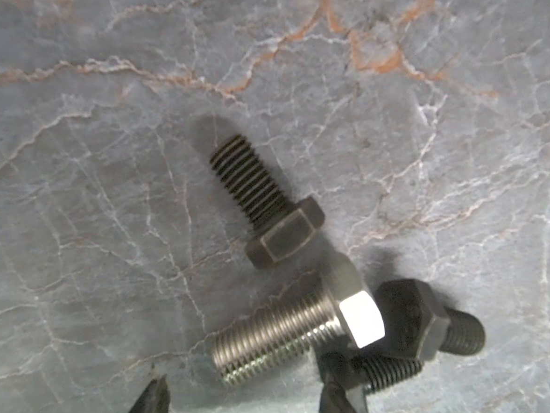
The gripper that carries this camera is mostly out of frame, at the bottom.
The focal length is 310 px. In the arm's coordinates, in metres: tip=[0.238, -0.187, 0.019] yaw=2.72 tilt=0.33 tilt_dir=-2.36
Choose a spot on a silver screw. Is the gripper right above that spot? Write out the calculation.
Silver screw: pixel (266, 339)
Where the gripper would land: (238, 373)
Offset right in the picture ≈ 0.006 m
Offset up in the picture ≈ 0.018 m
Picture right, in the arm's axes = (cos(yaw), sin(yaw)) = (cos(2.72), sin(2.72)) = (-0.912, 0.409)
Picture up, in the arm's axes = (-sin(yaw), cos(yaw)) = (-0.409, -0.912)
Move = offset right × picture right + offset up × picture up = 0.006 × (-0.912, 0.409) + 0.018 × (-0.409, -0.912) = (-0.013, -0.014) m
Goal = tip + move = (0.238, -0.187) + (-0.013, -0.014) = (0.225, -0.201) m
Length of the move = √((-0.013)² + (-0.014)²) = 0.019 m
Lined up (within 0.02 m)? 0.019 < 0.02, so yes
